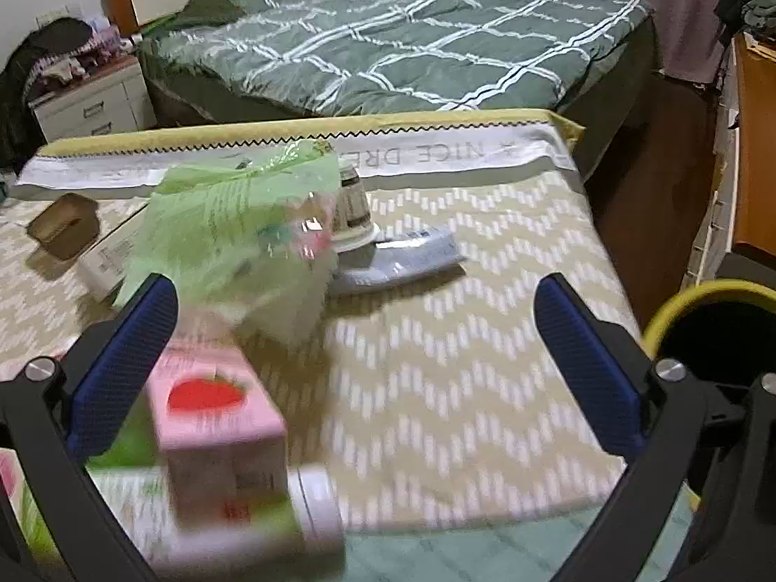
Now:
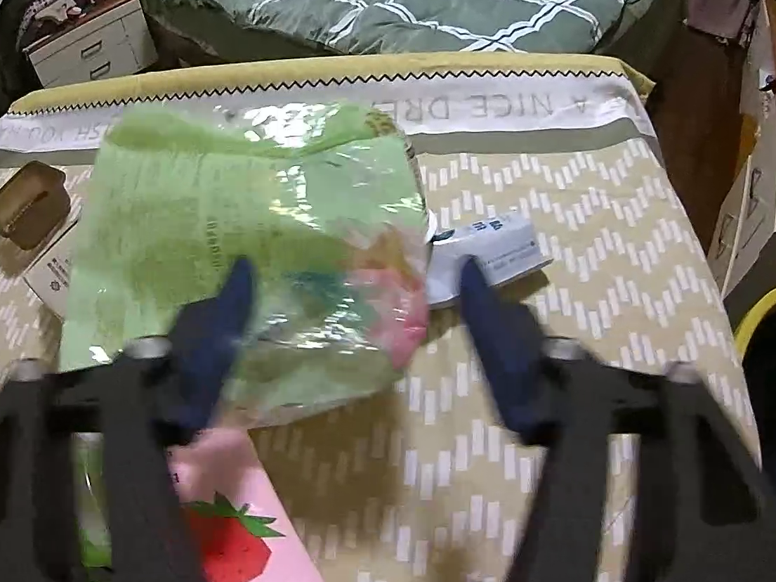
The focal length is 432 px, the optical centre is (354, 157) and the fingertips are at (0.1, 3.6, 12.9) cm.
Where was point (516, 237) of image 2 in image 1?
[439, 242]
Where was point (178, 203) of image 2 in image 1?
[194, 208]
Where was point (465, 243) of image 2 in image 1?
[400, 246]
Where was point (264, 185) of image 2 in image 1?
[244, 192]
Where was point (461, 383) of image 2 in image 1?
[394, 339]
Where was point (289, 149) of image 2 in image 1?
[262, 171]
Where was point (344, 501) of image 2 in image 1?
[307, 420]
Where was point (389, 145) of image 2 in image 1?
[327, 161]
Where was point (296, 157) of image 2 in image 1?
[265, 175]
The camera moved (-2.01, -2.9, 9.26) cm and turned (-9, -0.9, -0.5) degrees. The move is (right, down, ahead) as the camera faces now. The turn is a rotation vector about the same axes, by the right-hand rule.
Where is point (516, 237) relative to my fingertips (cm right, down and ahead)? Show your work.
Match in image 1: (439, 242)
Lens distortion: too large to triangulate
Estimated depth ≈ 21.1 cm
Right of the camera ≈ 8.5 cm
Down from the camera ≈ 4.2 cm
From the fingertips = (right, down, depth) - fingertips = (8.5, 4.2, 21.1) - (0.1, 3.6, 12.9) = (8.4, 0.6, 8.2) cm
Between the fingers? no
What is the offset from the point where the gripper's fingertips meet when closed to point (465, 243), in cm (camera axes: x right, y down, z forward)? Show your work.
Match in image 1: (400, 246)
Lens distortion: small
Corrected for the turn = (400, 246) rotated by (9, 0.9, 0.5) degrees = (405, 177)
Disparity in y = 177 - 243 = -66 px
Pixels from centre = 177 - 157 = 20 px
Depth = (focal length × move down - pixels from centre × move ahead) / disparity = (432 × (-2.9) - 20 × 9.26) / (-66) = (-1252.8 - 185.2) / (-66) = -1438 / (-66) = 21.8 cm
Right of the camera ≈ 5.8 cm
Down from the camera ≈ 4.5 cm
From the fingertips = (right, down, depth) - fingertips = (5.8, 4.5, 21.8) - (0.1, 3.6, 12.9) = (5.7, 0.9, 8.9) cm
Between the fingers? no
